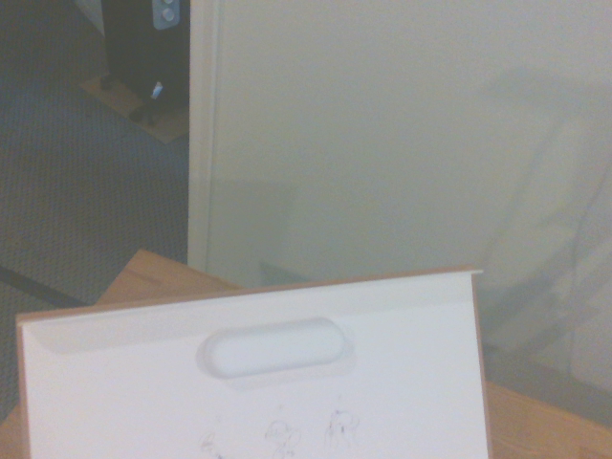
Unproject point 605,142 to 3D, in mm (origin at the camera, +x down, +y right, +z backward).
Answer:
(-131, 420, -810)

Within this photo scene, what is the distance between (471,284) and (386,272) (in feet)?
1.897

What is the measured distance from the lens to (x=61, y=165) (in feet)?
6.730

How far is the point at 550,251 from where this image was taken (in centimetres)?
96.3

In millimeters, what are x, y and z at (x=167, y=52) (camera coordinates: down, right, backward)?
(-661, -484, -2085)

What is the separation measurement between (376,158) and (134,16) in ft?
4.660

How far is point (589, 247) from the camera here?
3.052 feet

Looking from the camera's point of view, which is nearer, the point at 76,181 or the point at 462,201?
the point at 462,201

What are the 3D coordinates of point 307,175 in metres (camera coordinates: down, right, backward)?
(-0.110, 0.008, -1.042)

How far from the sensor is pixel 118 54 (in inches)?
89.85

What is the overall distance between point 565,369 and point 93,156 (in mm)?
1693

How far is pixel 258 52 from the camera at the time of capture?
0.918m

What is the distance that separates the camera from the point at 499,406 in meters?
0.769

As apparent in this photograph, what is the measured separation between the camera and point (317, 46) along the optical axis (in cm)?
87.7

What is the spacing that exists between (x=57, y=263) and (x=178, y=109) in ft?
2.738

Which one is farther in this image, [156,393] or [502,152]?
[502,152]

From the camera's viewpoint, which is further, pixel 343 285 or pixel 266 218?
pixel 266 218

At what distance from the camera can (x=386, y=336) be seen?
0.531 meters

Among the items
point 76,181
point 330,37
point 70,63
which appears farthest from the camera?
point 70,63

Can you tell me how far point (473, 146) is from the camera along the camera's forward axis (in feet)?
2.916

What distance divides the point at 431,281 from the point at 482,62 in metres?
0.405

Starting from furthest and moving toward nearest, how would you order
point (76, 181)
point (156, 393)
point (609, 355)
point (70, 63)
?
point (70, 63), point (76, 181), point (609, 355), point (156, 393)

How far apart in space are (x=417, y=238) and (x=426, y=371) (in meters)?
0.526
